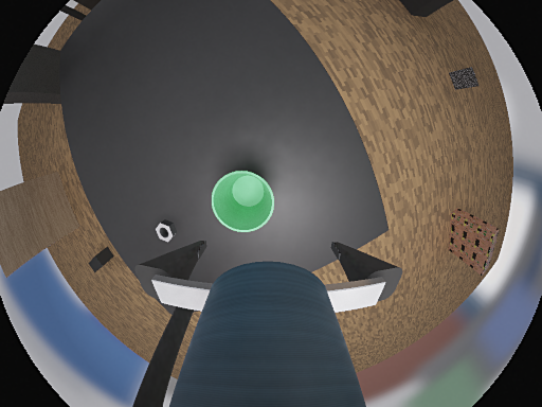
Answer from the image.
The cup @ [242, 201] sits 32 centimeters from the camera.
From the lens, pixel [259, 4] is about 20 centimeters away.
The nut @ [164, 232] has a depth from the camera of 34 centimeters.
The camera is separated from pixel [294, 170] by 31 centimeters.
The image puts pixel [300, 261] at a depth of 36 centimeters.
